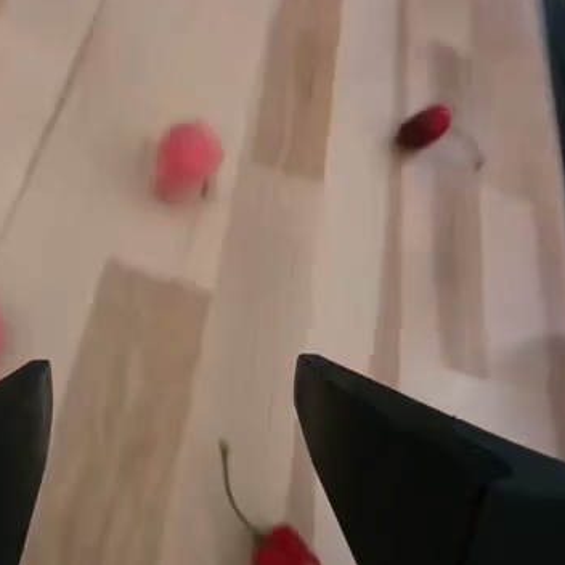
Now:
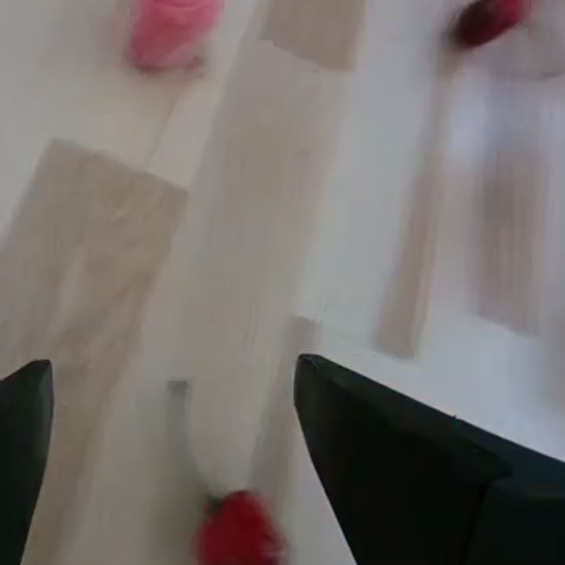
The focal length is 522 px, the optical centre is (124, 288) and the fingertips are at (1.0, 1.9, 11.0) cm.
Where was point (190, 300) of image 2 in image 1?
[224, 378]
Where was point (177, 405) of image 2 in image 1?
[225, 463]
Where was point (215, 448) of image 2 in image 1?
[256, 497]
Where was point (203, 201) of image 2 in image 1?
[223, 298]
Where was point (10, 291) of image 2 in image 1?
[89, 386]
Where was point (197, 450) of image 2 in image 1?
[242, 499]
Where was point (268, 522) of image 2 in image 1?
[305, 549]
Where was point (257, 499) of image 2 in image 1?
[294, 532]
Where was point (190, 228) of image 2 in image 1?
[216, 321]
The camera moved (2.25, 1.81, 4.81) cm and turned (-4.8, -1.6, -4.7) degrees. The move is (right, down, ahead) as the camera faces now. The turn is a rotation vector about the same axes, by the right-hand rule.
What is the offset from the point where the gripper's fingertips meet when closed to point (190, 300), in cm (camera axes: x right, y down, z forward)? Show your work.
Same point in image 1: (224, 378)
Lens distortion: small
Without the rotation = (224, 378) rotated by (4.8, 1.6, 4.7) degrees = (232, 342)
Disparity in x = 232 - 190 = 42 px
Pixels from centre = 232 - 124 = 108 px
Depth = (focal length * move right - pixels from centre * move ahead) / disparity = (522 * 2.25 - 108 * 4.81) / 42 = (1174.5 - 519.48) / 42 = 655.02 / 42 = 15.6 cm
Right of the camera = (x - centre x) * depth / focal length = (190 - 124) * 15.6 / 522 = 2.0 cm
Down from the camera = (y - centre y) * depth / focal length = (300 - 288) * 15.6 / 522 = 0.4 cm
Offset = (right, down, depth) - fingertips = (2.0, 0.4, 15.6) - (1.0, 1.9, 11.0) = (1.0, -1.5, 4.6) cm
Between the fingers? no
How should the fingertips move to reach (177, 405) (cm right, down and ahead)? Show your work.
Same point in image 1: (225, 463)
Lens distortion: small
Without the rotation = (225, 463) rotated by (4.8, 1.6, 4.7) degrees = (225, 424)
Disparity in x = 225 - 177 = 48 px
Pixels from centre = 225 - 124 = 101 px
Depth = (focal length * move right - pixels from centre * move ahead) / disparity = (522 * 2.25 - 101 * 4.81) / 48 = (1174.5 - 485.81) / 48 = 688.69 / 48 = 14.3 cm
Right of the camera = (x - centre x) * depth / focal length = (177 - 124) * 14.3 / 522 = 1.5 cm
Down from the camera = (y - centre y) * depth / focal length = (405 - 288) * 14.3 / 522 = 3.2 cm
Offset = (right, down, depth) - fingertips = (1.5, 3.2, 14.3) - (1.0, 1.9, 11.0) = (0.5, 1.3, 3.3) cm
Between the fingers? no
